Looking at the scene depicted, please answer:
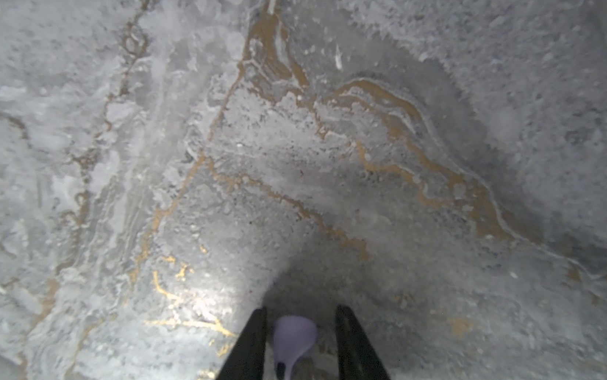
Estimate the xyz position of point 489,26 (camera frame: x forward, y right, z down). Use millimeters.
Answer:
(88, 68, -56)

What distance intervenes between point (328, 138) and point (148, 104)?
69mm

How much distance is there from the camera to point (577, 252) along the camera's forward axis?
9.6 centimetres

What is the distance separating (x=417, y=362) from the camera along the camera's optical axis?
0.100m

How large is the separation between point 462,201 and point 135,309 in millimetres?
134

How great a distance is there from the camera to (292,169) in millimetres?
93

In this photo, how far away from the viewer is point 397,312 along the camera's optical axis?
9.9cm

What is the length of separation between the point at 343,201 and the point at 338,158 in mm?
16

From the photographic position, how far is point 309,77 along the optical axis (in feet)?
0.296

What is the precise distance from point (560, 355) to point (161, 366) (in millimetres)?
158

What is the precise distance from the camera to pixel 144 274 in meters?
0.098

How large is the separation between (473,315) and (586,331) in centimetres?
4.4

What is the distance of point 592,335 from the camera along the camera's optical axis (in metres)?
0.099

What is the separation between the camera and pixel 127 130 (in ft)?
0.303

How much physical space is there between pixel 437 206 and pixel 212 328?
9.9cm

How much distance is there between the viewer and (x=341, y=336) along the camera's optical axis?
0.090 metres

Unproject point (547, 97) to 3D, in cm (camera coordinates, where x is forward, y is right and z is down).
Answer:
(9.1, 9.0, -3.2)

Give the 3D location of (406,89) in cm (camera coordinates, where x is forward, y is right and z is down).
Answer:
(9.0, 3.8, -3.5)
